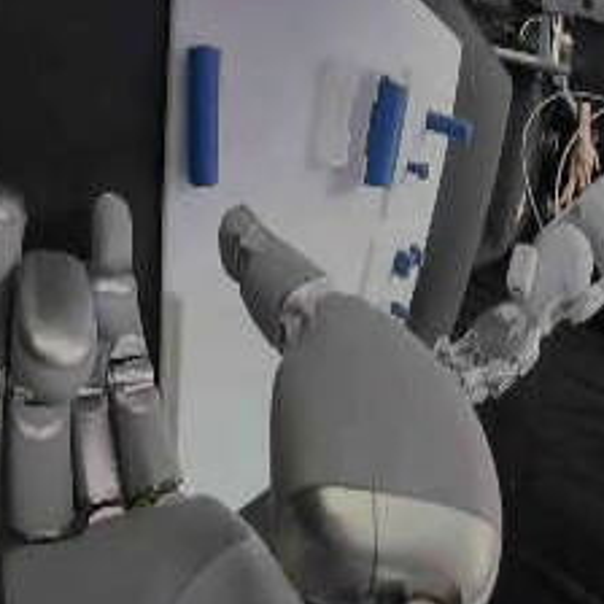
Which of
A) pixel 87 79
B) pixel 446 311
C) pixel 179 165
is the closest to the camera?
pixel 87 79

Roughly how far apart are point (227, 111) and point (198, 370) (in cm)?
12.1

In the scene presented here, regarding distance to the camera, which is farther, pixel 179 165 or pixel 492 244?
pixel 492 244

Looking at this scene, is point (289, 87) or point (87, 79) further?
point (289, 87)

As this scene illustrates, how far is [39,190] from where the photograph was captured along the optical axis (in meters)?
0.112

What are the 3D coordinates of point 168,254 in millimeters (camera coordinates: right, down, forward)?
(-64, -19, 166)

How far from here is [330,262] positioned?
28.3 cm

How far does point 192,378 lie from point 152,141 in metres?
0.116

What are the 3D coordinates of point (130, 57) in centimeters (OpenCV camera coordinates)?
(-6.6, -8.2, 12.4)

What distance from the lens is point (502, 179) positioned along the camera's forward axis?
1.370 metres

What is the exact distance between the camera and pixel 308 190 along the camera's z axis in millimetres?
234

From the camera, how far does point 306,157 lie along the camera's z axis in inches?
8.75

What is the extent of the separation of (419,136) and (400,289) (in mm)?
148

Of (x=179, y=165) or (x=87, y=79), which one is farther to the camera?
(x=179, y=165)

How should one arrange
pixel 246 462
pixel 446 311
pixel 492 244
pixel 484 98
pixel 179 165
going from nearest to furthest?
1. pixel 179 165
2. pixel 246 462
3. pixel 484 98
4. pixel 446 311
5. pixel 492 244

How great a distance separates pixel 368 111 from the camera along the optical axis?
258mm

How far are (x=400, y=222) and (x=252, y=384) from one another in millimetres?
206

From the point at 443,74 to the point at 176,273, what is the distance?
1.099 ft

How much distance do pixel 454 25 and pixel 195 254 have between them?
36.8 cm

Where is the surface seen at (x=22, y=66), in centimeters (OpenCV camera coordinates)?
(-9.6, -7.1, 9.2)

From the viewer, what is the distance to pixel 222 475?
27.5cm

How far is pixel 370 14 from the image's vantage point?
229 mm

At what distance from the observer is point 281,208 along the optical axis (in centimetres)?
21.9
